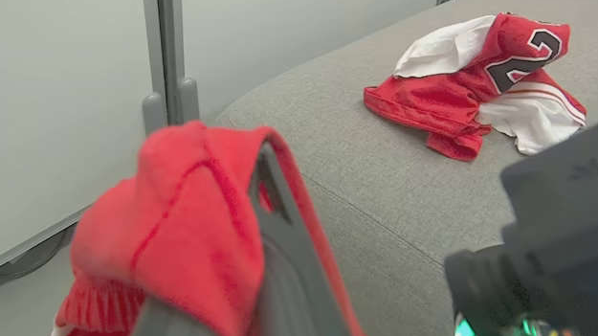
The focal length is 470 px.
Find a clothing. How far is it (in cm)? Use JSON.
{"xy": [467, 87], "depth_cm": 47.0}
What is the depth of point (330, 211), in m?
0.455
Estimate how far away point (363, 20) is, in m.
1.200
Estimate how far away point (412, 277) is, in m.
0.397
